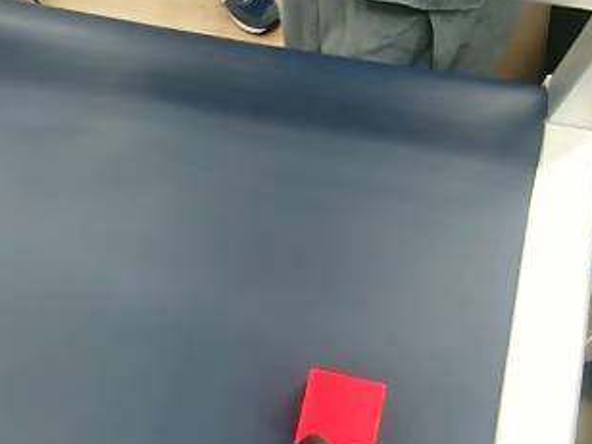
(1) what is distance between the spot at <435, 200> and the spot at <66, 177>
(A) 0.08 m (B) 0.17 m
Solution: (B)
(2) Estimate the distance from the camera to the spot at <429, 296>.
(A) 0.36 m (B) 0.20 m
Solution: (B)
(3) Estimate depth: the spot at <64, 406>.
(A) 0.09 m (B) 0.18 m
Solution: (B)
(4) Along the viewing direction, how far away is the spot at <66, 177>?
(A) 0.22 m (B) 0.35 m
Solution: (A)
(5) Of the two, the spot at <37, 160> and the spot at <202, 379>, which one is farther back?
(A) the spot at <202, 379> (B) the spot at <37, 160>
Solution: (B)
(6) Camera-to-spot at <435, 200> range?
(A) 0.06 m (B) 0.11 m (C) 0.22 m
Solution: (C)
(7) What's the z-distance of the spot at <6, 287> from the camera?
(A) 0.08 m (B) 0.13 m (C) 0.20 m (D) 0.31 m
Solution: (C)
